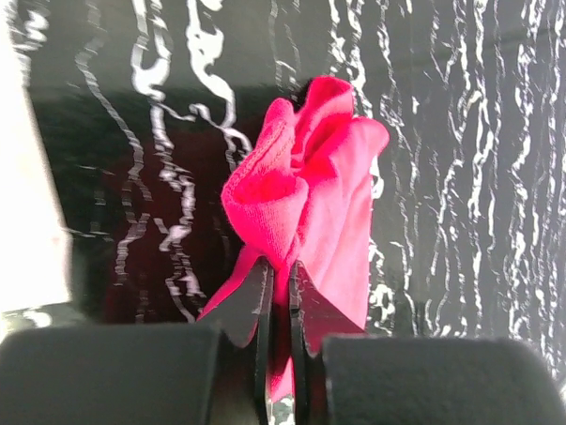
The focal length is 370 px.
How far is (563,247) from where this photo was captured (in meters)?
0.66

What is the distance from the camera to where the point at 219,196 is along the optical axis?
0.26 meters

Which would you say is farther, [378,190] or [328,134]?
[378,190]

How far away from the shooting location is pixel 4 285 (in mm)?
174

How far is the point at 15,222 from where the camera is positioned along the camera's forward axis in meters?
0.17

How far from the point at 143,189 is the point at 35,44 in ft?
0.30

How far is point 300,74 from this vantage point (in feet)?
0.95

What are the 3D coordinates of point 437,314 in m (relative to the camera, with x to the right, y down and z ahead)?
(0.191, 0.126, 0.443)

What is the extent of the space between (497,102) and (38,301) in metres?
0.52

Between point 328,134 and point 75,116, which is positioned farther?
point 328,134

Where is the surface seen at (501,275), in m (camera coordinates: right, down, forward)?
(0.322, 0.093, 0.528)

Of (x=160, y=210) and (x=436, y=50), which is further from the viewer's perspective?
(x=436, y=50)

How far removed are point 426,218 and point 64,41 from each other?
0.36 meters

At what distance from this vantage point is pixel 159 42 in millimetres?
227

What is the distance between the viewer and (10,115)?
0.18 meters

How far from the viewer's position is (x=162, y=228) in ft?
0.80

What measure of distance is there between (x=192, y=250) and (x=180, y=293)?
31 mm

